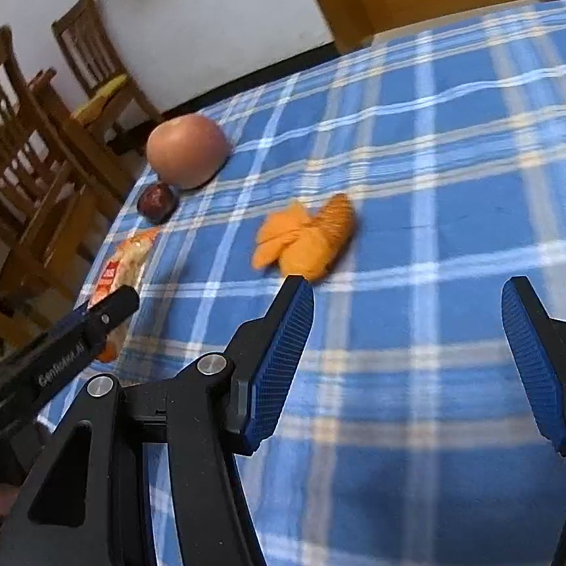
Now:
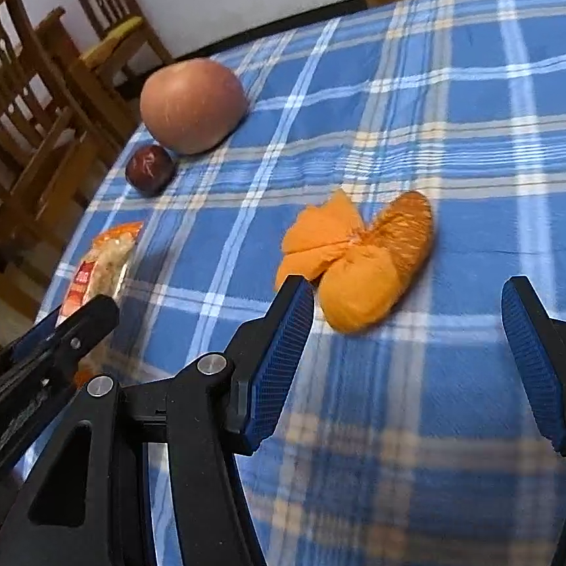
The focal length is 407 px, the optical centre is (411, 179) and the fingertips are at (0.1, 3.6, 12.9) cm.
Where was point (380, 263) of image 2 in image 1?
[316, 236]
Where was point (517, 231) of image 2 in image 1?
[412, 213]
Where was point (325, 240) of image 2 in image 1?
[284, 230]
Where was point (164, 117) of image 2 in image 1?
[167, 161]
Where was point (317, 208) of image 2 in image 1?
[281, 213]
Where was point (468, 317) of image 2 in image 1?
[377, 271]
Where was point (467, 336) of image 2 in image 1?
[376, 283]
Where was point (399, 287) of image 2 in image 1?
[329, 252]
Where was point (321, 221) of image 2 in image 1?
[283, 220]
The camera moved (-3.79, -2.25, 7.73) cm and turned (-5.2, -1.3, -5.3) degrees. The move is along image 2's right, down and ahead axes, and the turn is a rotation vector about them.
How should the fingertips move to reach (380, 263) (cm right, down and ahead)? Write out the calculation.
Match in image 1: (316, 236)
Lens distortion: small
Corrected for the turn = (316, 236) rotated by (5.2, 1.3, 5.3) degrees = (323, 190)
Shift in y = 190 - 263 = -73 px
Pixels from centre = 190 - 179 = 11 px
Depth = (focal length · move down - pixels from centre · move ahead) / shift = (407 · (-2.25) - 11 · 7.73) / (-73) = (-915.75 - 85.03) / (-73) = -1000.78 / (-73) = 13.7 cm
Right of the camera = (x - centre x) · depth / focal length = (380 - 411) · 13.7 / 407 = -1.0 cm
Down from the camera = (y - centre y) · depth / focal length = (263 - 179) · 13.7 / 407 = 2.8 cm
Offset = (right, down, depth) - fingertips = (-1.0, 2.8, 13.7) - (0.1, 3.6, 12.9) = (-1.1, -0.8, 0.8) cm
Between the fingers? maybe
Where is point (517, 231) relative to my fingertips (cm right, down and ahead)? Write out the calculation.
Match in image 1: (412, 213)
Lens distortion: small
Corrected for the turn = (412, 213) rotated by (5.2, 1.3, 5.3) degrees = (420, 176)
Shift in x = 420 - 517 = -97 px
Pixels from centre = 420 - 411 = 9 px
Depth = (focal length · move right - pixels from centre · move ahead) / shift = (407 · (-3.79) - 9 · 7.73) / (-97) = (-1542.53 - 69.57) / (-97) = -1612.1 / (-97) = 16.6 cm
Right of the camera ≈ 4.5 cm
Down from the camera ≈ 2.2 cm
Offset = (right, down, depth) - fingertips = (4.5, 2.2, 16.6) - (0.1, 3.6, 12.9) = (4.4, -1.4, 3.7) cm
Between the fingers? no
